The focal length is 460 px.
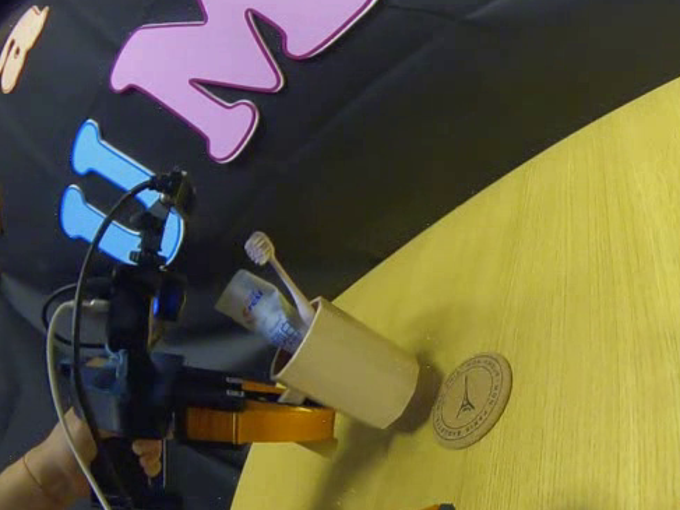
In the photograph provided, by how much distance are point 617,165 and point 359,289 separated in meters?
0.527

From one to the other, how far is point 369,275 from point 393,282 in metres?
0.148

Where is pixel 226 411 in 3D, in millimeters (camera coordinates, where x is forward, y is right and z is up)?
(319, -95, -123)

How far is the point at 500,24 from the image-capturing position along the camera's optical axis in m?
0.441

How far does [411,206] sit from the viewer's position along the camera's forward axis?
685 mm

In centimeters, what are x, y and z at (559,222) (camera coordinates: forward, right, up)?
(39.3, 20.6, 3.9)

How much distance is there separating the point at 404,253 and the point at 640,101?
44.3cm

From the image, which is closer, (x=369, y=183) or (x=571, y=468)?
(x=571, y=468)

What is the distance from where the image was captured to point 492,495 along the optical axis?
23.4 centimetres

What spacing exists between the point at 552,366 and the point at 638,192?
0.192m

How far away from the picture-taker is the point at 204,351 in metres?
1.071

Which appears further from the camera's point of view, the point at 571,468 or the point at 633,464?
the point at 571,468

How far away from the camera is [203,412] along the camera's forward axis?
0.314 m

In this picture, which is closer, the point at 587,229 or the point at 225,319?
the point at 587,229

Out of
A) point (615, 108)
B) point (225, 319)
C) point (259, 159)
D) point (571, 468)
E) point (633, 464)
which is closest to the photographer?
point (633, 464)

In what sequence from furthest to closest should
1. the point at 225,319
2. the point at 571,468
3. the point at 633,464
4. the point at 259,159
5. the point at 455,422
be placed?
1. the point at 225,319
2. the point at 259,159
3. the point at 455,422
4. the point at 571,468
5. the point at 633,464

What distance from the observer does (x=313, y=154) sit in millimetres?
644

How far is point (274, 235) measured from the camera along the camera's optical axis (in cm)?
78.4

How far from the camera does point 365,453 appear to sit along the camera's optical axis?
415mm

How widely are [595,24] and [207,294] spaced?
0.866 m

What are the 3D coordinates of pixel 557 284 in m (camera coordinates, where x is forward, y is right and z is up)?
(0.326, 0.172, -0.025)

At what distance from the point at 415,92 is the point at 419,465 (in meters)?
0.475

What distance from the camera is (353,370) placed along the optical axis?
327mm
